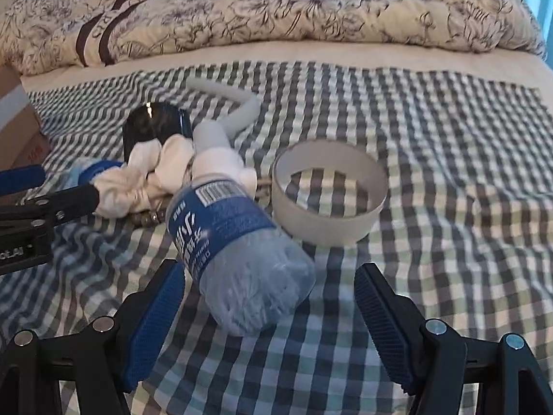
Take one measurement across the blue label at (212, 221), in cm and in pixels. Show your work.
Real size ≈ 5.2 cm
Opposite edges: (176, 248), (247, 196)
Size in pixels = √((247 - 176)² + (248 - 196)²) = 88 px
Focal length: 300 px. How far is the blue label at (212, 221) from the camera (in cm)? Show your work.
Distance = focal length · real size / size in pixels = 300 · 5.2 / 88 = 17.7 cm
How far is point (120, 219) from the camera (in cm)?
23.9
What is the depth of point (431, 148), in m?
0.253
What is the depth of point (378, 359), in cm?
14.2
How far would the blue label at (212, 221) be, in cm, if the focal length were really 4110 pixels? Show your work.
Distance = focal length · real size / size in pixels = 4110 · 5.2 / 88 = 242.9 cm
